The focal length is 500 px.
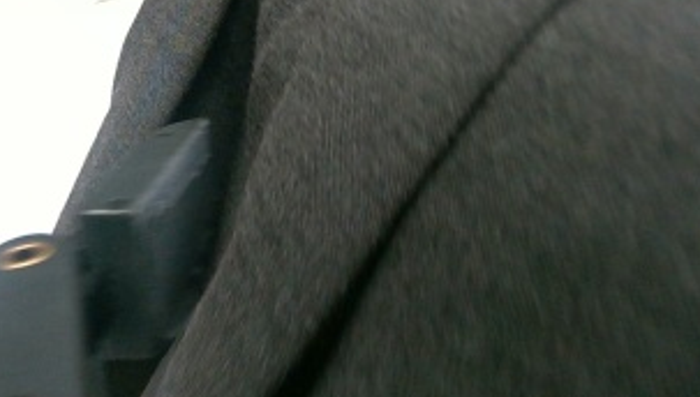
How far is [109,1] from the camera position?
1.189ft

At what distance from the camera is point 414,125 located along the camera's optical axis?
72 millimetres

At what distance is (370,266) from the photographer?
0.073m

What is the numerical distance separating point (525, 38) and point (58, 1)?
0.407 m

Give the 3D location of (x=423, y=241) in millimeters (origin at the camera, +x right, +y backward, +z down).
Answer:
(10, -71, 6)

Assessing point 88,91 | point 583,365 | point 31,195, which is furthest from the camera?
point 88,91

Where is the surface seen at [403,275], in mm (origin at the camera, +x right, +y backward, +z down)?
(7, -71, 11)

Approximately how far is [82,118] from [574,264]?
277 millimetres

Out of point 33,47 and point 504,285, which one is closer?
point 504,285

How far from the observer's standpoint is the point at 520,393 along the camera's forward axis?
66mm

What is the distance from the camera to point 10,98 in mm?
269

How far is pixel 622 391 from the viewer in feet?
0.205

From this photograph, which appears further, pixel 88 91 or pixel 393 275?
pixel 88 91

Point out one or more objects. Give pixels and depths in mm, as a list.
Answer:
- cloth [537, 183]: 67 mm

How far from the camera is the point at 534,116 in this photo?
0.068m

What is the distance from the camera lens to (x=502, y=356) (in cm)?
6.7

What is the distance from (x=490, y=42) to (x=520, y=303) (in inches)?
1.43

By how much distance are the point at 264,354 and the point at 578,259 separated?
1.78 inches
